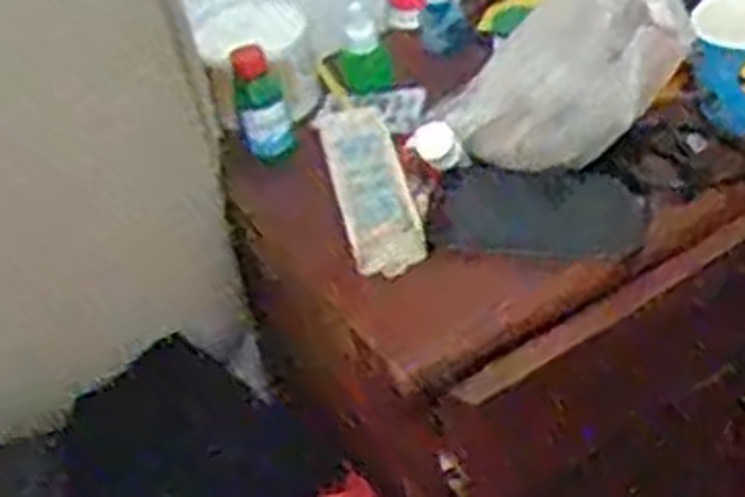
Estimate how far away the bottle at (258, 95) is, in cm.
103.0
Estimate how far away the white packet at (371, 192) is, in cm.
99.6
